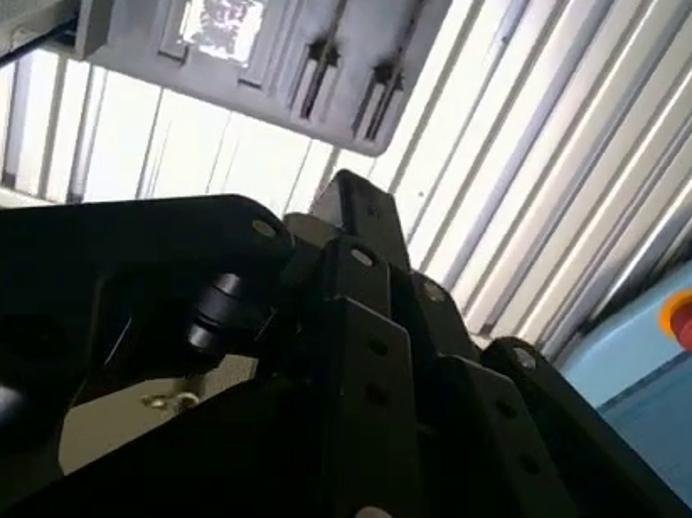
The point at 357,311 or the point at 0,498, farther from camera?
the point at 357,311
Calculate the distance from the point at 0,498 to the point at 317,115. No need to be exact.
295 mm
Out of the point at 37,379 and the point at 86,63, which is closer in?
the point at 37,379
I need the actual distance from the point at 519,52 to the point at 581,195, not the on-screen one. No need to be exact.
98 mm
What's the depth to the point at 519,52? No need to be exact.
351 mm
